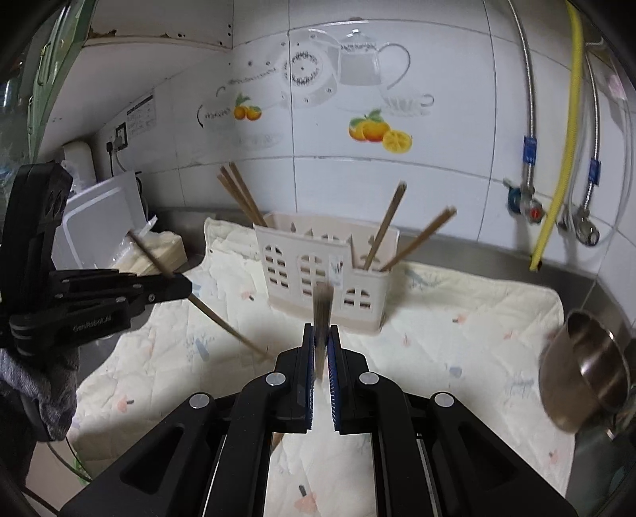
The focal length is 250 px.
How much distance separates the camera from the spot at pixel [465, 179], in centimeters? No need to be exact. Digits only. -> 31
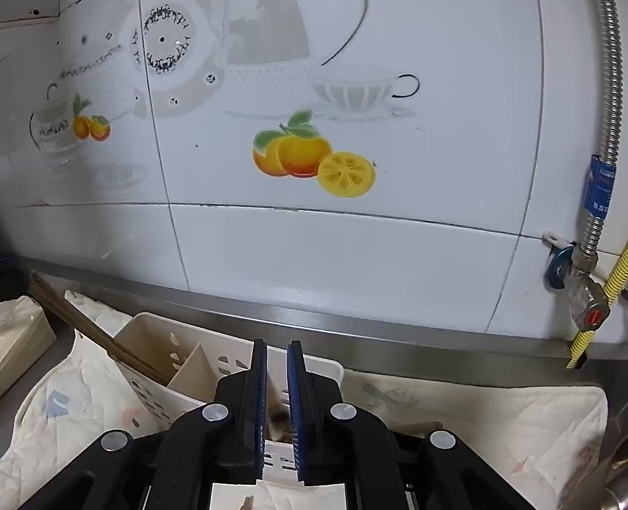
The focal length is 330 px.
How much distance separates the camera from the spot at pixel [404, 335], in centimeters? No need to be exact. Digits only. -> 30
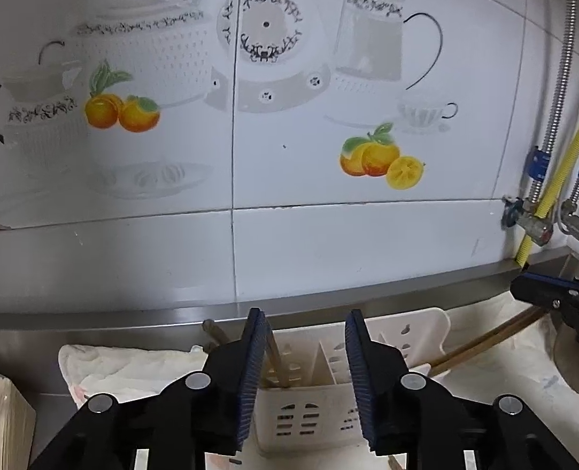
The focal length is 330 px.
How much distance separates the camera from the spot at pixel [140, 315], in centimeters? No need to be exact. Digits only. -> 32
